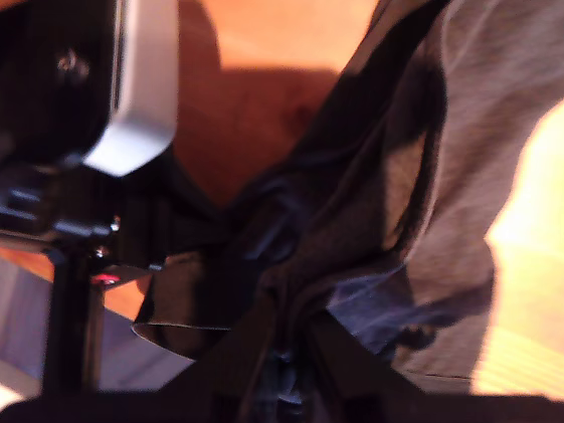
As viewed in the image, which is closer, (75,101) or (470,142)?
(75,101)

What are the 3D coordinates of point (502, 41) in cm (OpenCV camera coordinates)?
(10.0, -7.8, 20.8)

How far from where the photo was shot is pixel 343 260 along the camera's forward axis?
0.125m

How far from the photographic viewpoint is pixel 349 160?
231mm

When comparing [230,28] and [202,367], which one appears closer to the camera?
[202,367]

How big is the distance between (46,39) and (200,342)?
0.166 metres

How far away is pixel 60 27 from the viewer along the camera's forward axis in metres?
0.108

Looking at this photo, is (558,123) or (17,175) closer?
(17,175)

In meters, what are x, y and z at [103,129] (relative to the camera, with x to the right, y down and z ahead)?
(-0.042, -0.020, 0.108)

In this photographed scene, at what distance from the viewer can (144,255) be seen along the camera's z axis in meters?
0.175

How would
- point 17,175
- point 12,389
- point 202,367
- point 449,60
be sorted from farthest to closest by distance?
point 12,389 → point 449,60 → point 17,175 → point 202,367

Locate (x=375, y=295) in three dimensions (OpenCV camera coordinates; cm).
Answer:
(4.7, 4.2, 23.1)

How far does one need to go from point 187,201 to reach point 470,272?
14.6 cm

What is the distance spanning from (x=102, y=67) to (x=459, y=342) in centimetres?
21.7

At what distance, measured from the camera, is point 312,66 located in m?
0.242

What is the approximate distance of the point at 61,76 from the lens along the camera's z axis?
104 millimetres

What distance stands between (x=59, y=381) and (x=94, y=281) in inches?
1.43

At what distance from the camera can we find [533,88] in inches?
8.45

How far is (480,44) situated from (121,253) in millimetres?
180

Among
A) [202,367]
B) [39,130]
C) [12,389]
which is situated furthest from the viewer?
[12,389]

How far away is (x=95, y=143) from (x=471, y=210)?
18.2 centimetres

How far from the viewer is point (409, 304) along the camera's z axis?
9.28 inches

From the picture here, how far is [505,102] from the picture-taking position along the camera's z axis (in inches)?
8.51
